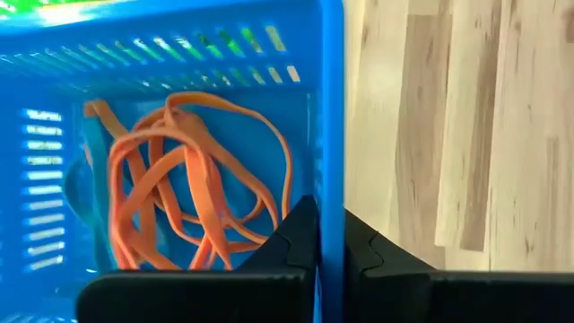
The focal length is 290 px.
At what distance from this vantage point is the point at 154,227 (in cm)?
18.6

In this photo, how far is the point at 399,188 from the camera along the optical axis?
286 millimetres

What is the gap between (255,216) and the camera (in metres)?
0.181

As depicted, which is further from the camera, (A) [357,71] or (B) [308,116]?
(A) [357,71]

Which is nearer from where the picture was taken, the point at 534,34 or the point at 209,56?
the point at 209,56

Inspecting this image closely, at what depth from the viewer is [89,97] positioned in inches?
7.94

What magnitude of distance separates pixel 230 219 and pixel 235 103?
0.242 ft

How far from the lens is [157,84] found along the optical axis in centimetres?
18.0

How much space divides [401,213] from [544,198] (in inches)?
5.10

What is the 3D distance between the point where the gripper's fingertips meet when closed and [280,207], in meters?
0.075

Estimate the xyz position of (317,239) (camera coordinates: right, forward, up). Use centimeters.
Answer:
(0.8, 8.1, -2.1)

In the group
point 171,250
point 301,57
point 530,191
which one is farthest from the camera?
point 530,191

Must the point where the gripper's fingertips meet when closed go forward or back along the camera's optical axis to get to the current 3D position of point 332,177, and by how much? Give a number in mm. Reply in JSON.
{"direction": "back", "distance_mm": 35}

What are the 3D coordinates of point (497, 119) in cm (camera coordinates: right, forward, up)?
(20.1, 27.7, 4.3)

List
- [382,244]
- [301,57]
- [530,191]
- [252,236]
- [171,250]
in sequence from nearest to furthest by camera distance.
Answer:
[382,244] < [301,57] < [252,236] < [171,250] < [530,191]

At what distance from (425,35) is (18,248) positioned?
378mm

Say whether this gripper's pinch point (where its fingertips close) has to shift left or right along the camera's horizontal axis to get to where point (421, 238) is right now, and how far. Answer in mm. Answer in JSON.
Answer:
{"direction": "right", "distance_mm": 118}

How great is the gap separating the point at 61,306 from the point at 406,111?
1.046ft

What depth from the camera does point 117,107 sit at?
0.669 ft

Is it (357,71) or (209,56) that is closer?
(209,56)

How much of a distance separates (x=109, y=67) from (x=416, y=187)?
0.267 metres

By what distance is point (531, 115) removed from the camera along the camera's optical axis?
0.273 m

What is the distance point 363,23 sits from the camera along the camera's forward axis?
301 mm

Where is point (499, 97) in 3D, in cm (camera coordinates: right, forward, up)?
(20.3, 27.8, 6.4)

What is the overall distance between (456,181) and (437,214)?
37mm

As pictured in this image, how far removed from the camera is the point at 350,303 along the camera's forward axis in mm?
67

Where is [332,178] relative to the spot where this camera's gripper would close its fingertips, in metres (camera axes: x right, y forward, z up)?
(0.001, -0.035, 0.015)
